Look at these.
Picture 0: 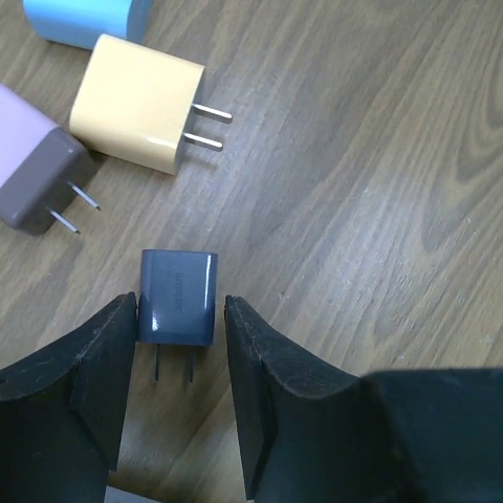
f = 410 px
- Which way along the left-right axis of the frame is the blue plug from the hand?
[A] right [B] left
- B
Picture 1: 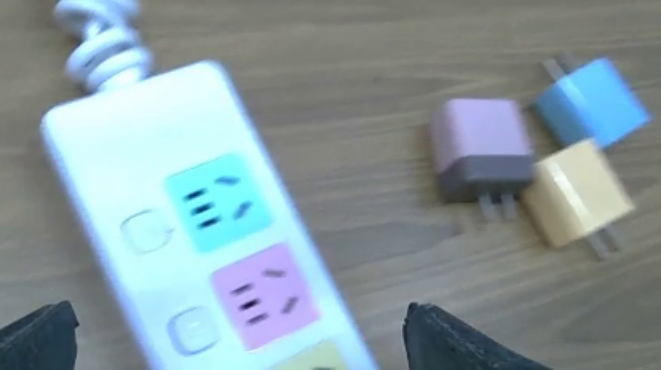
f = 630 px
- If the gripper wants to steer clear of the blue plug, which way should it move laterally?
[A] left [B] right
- A
